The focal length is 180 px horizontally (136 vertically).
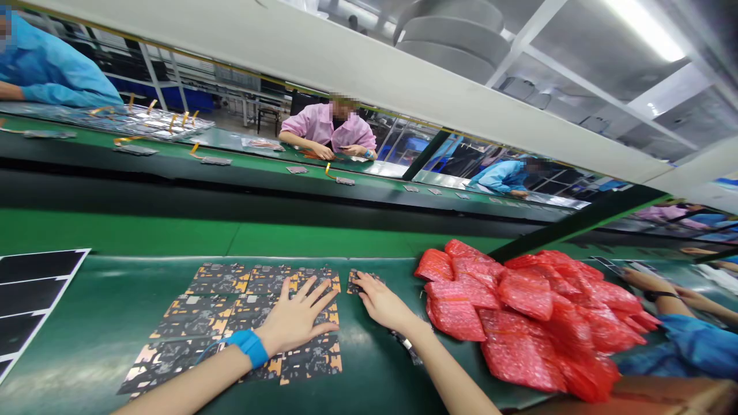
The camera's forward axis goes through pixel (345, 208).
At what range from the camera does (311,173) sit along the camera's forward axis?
866 millimetres

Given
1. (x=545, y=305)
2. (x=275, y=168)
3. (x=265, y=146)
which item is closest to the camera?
(x=545, y=305)

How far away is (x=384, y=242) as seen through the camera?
1.935ft

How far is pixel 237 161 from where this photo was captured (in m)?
0.752

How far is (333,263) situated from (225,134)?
3.314 feet

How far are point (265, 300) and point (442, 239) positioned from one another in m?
0.614

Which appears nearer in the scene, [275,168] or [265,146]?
[275,168]

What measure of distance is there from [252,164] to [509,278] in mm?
993

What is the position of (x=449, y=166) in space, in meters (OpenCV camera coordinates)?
(2.009, -1.084, 3.548)

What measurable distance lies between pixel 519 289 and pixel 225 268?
654 millimetres

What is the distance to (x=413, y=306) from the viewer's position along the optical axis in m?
0.426

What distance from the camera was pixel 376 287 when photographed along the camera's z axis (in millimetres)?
377

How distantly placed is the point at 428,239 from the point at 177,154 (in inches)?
39.90

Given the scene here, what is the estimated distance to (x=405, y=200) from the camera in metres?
0.901

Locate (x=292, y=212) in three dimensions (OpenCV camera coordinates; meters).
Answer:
(-0.167, 0.015, 0.582)

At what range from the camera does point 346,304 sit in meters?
0.386

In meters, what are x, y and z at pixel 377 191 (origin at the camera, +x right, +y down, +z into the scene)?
(0.155, -0.117, 0.905)

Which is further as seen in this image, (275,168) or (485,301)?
(275,168)

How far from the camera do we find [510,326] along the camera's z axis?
393 mm

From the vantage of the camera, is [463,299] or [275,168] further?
[275,168]

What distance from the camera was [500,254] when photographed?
596 mm

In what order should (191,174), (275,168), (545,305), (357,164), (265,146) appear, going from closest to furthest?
(545,305), (191,174), (275,168), (265,146), (357,164)

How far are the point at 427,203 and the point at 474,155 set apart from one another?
3831 mm
